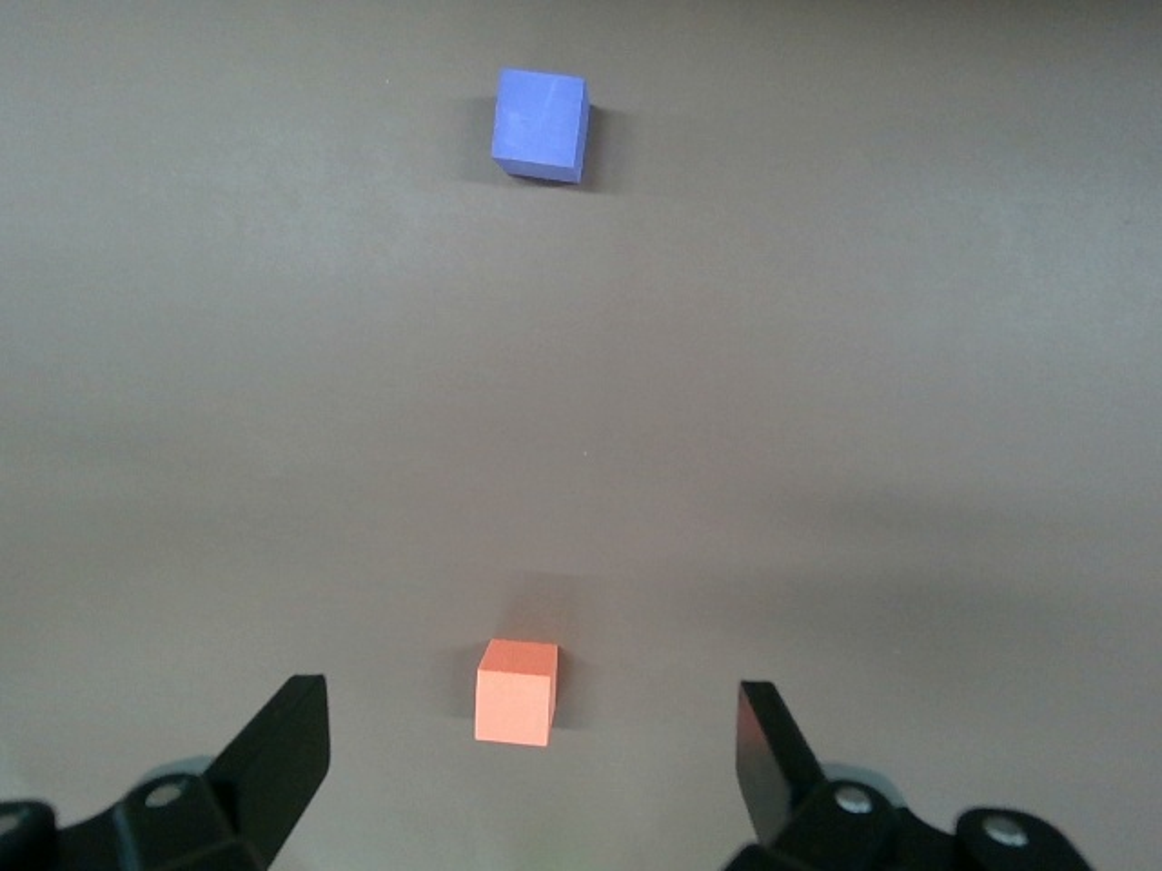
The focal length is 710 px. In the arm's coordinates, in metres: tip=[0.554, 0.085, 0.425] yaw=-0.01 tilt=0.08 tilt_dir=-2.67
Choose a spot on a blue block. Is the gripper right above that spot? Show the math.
Blue block: at (541, 107)
Going straight down, the gripper lands at: (603, 432)
Error right in the image: about -0.039 m
Error up in the image: about 0.239 m
Image right, in the arm's axes = (cos(yaw), sin(yaw)) = (cos(-0.01), sin(-0.01)) = (1.000, -0.010)
Image up, in the arm's axes = (-sin(yaw), cos(yaw)) = (0.010, 1.000)
Move = error right * image right + error up * image up = -0.039 * (1.000, -0.010) + 0.239 * (0.010, 1.000) = (-0.037, 0.239) m
Target = tip + move = (0.554, 0.085) + (-0.037, 0.239) = (0.517, 0.324) m
Length of the move = sqrt((-0.037)^2 + 0.239^2) = 0.242 m
Lined up (within 0.02 m)? 0.242 >= 0.02, so no
